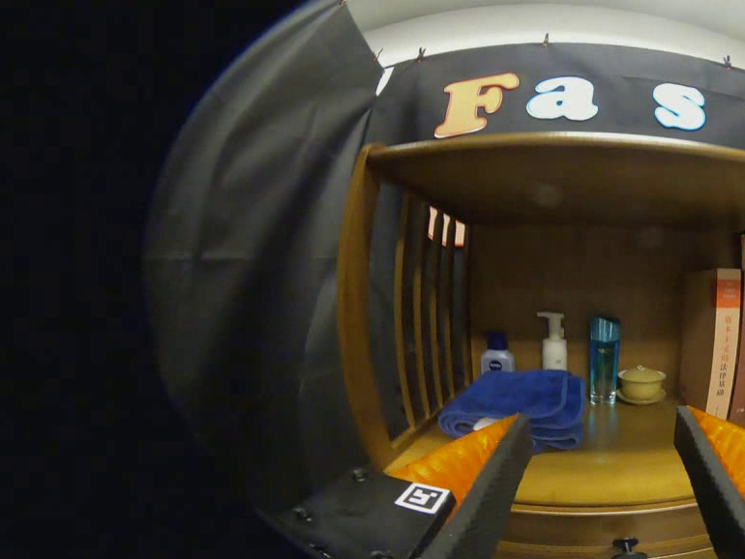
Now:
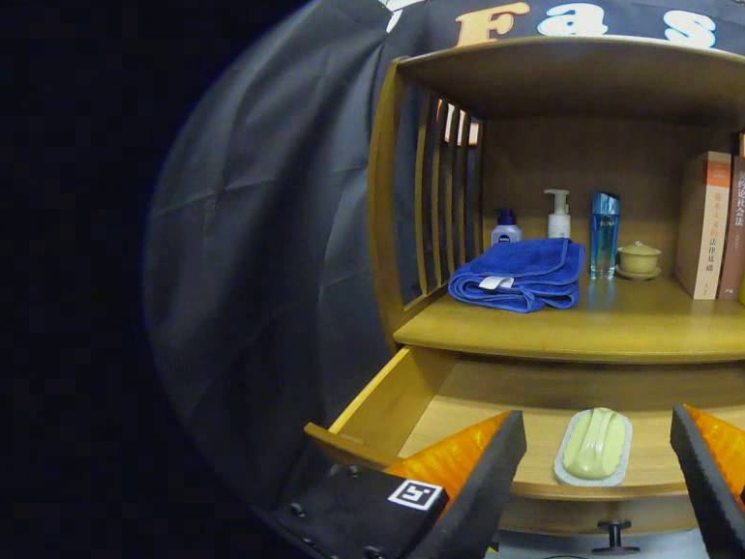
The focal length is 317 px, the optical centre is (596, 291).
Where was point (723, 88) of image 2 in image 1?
[735, 195]
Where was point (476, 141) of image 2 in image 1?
[462, 249]
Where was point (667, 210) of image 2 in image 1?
[669, 327]
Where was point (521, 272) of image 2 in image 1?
[519, 414]
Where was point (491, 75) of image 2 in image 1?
[474, 178]
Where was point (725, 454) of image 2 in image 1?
on the gripper
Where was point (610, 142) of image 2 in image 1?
[606, 255]
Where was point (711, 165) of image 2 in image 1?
[720, 285]
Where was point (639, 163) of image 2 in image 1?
[637, 277]
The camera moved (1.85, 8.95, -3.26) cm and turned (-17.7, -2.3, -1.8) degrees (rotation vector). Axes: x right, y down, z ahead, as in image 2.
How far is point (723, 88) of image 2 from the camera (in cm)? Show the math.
In image 1: (735, 195)
Lens distortion: too large to triangulate
Depth ≈ 32.5 cm
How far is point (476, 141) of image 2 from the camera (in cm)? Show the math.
In image 1: (462, 249)
Lens distortion: too large to triangulate
Depth ≈ 54.0 cm
